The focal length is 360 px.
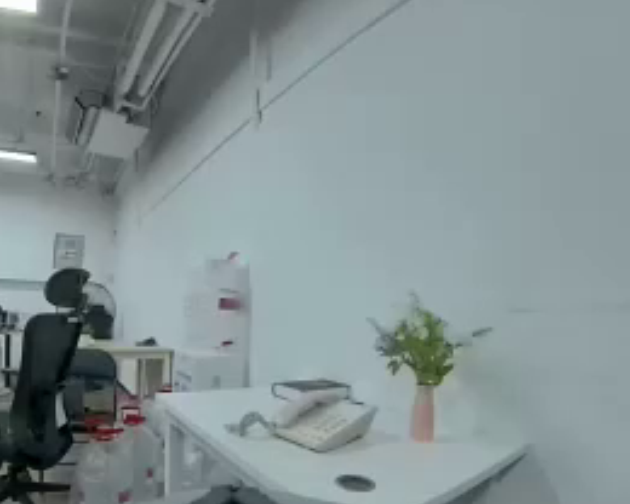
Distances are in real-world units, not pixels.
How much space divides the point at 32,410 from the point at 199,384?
30.66 inches

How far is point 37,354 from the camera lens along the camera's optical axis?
116.5cm

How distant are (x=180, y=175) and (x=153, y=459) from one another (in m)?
2.14

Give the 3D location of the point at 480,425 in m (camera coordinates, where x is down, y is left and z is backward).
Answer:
(0.411, -0.430, -0.841)

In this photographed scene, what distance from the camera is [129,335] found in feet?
12.94

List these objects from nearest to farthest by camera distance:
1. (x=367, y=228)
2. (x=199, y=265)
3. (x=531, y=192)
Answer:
(x=531, y=192)
(x=367, y=228)
(x=199, y=265)

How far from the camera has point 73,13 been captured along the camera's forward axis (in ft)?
7.63

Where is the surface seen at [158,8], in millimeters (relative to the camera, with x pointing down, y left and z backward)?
(-1399, 791, -1780)

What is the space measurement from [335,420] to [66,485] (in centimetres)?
179.1

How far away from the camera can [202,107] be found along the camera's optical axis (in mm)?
2602

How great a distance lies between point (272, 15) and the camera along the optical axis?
192.9 cm

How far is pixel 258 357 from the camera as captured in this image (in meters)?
1.67

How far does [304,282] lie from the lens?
1481mm

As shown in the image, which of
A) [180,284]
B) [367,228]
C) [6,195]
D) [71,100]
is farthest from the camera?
[6,195]

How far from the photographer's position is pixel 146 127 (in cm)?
327.4

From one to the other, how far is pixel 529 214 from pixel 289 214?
3.235 ft

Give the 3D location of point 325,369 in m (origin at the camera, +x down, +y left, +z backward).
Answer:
(0.426, -0.049, -1.304)

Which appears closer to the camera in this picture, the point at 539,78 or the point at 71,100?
the point at 539,78

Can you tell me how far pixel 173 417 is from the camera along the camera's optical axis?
0.93 m

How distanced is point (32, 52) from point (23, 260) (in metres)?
3.17

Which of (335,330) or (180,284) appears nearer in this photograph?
(335,330)

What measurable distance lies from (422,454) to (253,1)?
253.3 centimetres
